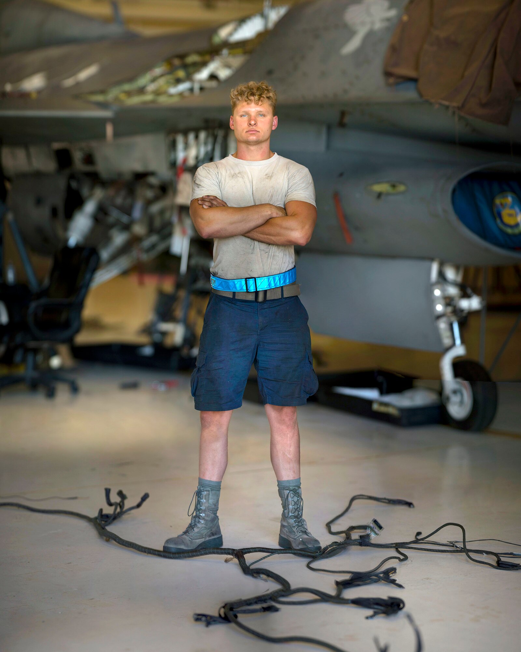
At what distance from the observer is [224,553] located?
272 cm

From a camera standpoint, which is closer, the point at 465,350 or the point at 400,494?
the point at 400,494

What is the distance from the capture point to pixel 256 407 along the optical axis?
591cm

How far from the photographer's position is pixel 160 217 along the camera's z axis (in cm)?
900

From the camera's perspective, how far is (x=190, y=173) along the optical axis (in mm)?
6305

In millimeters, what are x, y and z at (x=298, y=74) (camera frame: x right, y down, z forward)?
(265, -1757, 4922)

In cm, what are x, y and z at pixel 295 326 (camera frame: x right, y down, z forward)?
(14, 0, 280)

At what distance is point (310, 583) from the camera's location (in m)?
2.47

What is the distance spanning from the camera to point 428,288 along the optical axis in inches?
193

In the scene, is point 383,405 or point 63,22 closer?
point 383,405

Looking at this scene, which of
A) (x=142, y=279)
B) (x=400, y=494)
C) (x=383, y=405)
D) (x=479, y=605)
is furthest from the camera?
(x=142, y=279)

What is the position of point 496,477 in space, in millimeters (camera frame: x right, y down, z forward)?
(1302, 833, 3883)

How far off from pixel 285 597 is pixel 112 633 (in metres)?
0.58

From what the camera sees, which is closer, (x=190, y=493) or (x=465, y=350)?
(x=190, y=493)

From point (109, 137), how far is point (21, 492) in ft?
14.6

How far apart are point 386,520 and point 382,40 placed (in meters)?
3.00

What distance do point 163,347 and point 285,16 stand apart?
4.03 meters

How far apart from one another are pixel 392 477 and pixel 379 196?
1.96m

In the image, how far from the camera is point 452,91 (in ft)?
13.2

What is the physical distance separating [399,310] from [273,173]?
8.18ft

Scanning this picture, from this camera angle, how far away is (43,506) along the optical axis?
11.2ft

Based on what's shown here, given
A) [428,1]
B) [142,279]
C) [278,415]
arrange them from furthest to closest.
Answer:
1. [142,279]
2. [428,1]
3. [278,415]

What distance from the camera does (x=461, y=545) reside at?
286 centimetres
